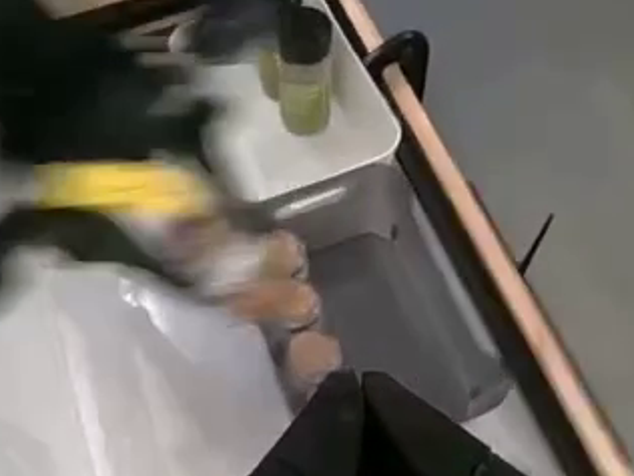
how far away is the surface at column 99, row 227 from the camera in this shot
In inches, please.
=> 11.1 inches.
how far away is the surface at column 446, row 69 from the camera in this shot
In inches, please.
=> 69.2 inches.
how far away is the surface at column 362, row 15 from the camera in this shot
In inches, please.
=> 26.4 inches.
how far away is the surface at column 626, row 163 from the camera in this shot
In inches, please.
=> 62.8 inches.
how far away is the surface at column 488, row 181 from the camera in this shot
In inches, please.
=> 62.2 inches.
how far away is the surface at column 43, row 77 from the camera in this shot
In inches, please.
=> 8.4 inches.
